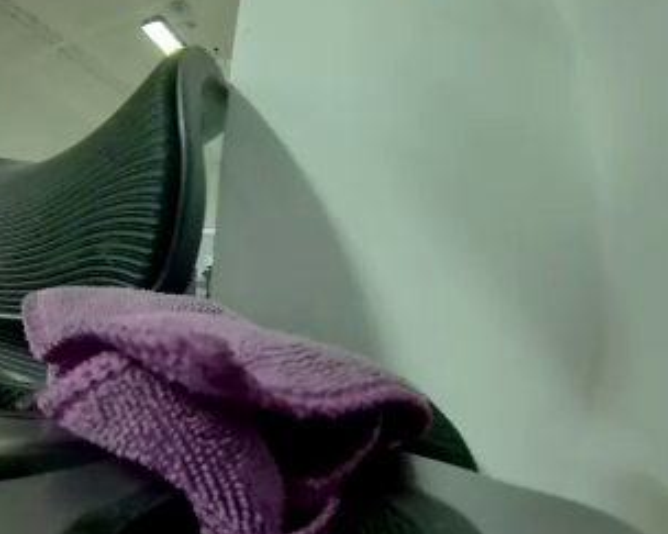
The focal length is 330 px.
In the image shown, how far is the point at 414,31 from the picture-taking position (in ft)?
0.545

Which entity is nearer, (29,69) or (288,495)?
(288,495)

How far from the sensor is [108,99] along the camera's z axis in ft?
10.108

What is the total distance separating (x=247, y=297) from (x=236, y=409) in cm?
10.2

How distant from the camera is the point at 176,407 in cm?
6.5

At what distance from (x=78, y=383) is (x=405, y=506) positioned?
8.4 cm

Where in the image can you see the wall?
[642,165]

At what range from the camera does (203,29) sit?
94.44 inches

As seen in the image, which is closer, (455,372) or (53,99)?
(455,372)

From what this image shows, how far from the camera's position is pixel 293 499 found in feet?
0.231

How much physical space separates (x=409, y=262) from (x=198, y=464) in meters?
0.124

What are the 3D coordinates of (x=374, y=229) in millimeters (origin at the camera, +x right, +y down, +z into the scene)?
(20, -18, 162)

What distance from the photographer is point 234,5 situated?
219.9 cm

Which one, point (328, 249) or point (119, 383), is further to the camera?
point (328, 249)

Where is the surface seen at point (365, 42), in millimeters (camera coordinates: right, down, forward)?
(20, -126, 169)

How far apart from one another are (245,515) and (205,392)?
0.031m

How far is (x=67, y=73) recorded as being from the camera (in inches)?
98.63

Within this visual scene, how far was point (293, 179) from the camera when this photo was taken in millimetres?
170
